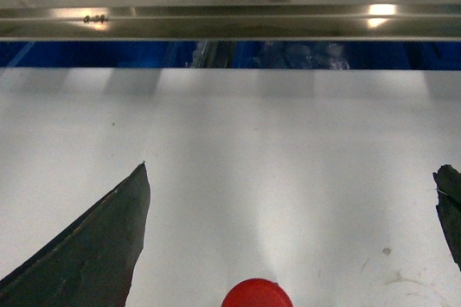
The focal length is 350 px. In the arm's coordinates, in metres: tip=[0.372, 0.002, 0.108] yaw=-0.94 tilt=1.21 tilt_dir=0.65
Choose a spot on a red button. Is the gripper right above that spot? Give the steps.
Red button: pixel (253, 293)
Where the gripper would land: (291, 299)
Error right in the image ≈ -0.019 m
Error up in the image ≈ -0.009 m
Image right, in the arm's axes = (cos(yaw), sin(yaw)) = (cos(-0.94), sin(-0.94)) = (0.590, -0.808)
Image up, in the arm's axes = (-sin(yaw), cos(yaw)) = (0.808, 0.590)
Move = error right × image right + error up × image up = -0.019 × (0.590, -0.808) + (-0.009) × (0.808, 0.590) = (-0.018, 0.010) m
Goal = tip + move = (0.372, 0.002) + (-0.018, 0.010) = (0.354, 0.012) m
Length of the move = √((-0.018)² + 0.010²) = 0.021 m
Lined up (within 0.02 m)? 0.021 ≥ 0.02, so no
